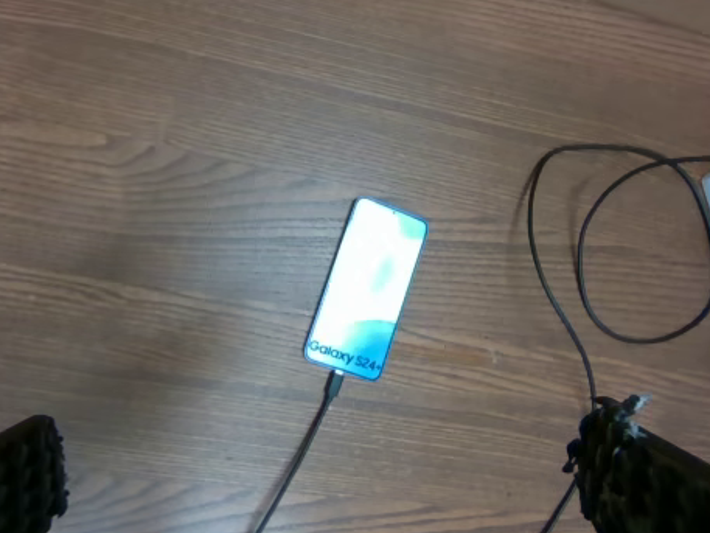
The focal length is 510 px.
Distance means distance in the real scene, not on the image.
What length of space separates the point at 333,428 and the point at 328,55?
0.35 meters

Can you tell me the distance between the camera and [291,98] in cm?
46.3

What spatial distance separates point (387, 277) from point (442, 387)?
0.395ft

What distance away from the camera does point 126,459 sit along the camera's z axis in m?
0.41

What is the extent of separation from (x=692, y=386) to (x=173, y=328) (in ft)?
1.80

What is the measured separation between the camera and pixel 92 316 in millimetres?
404

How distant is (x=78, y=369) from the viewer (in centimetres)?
39.9

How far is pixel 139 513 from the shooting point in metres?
0.41

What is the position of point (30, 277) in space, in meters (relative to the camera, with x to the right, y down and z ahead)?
(-0.268, 0.009, 0.391)

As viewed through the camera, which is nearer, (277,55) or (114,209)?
(114,209)

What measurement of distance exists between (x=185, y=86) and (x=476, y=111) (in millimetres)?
282

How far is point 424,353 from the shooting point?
491 millimetres

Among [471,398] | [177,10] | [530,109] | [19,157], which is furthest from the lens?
[530,109]

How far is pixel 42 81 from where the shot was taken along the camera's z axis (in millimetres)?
400

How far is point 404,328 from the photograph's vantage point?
0.49 meters

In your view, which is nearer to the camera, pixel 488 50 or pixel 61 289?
pixel 61 289

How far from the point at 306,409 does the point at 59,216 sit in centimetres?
27.1

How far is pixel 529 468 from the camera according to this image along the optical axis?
51.9 cm

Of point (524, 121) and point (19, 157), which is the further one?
point (524, 121)

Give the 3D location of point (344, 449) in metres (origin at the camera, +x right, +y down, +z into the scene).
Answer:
(-0.011, 0.168, 0.464)

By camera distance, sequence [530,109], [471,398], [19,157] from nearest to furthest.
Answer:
[19,157], [471,398], [530,109]

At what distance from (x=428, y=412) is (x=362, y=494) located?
97 millimetres

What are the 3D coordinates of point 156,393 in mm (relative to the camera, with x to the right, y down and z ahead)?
(-170, 109, 417)
